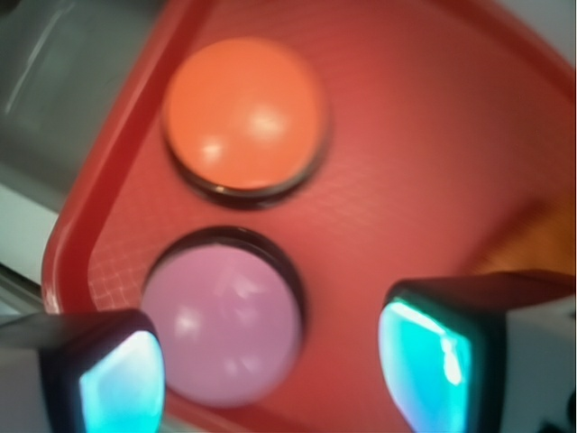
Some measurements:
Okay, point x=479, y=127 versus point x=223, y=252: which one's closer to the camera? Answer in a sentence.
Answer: The nearer one is point x=223, y=252.
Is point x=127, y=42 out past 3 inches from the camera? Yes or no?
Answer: yes
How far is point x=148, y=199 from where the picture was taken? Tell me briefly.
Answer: Somewhere near 6.4 inches.
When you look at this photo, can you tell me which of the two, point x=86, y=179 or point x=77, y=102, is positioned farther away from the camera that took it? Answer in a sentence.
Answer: The farther one is point x=77, y=102.
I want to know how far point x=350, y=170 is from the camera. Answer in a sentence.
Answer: I'd estimate 6.6 inches.
